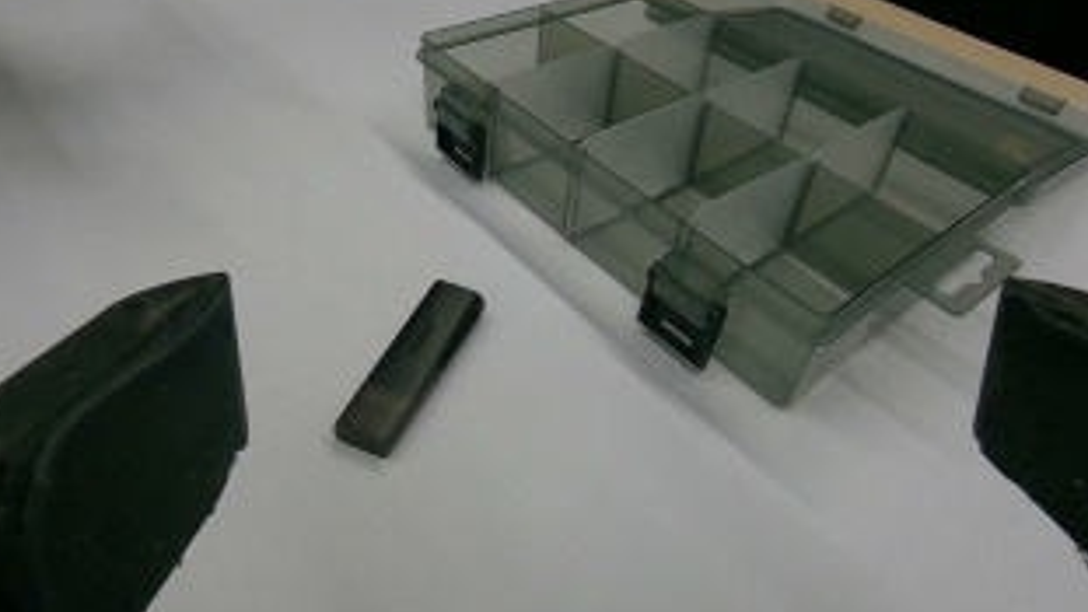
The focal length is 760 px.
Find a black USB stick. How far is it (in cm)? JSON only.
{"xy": [390, 400], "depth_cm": 20.7}
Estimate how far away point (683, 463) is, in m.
0.210
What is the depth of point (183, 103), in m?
0.328
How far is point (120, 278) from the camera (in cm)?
24.6
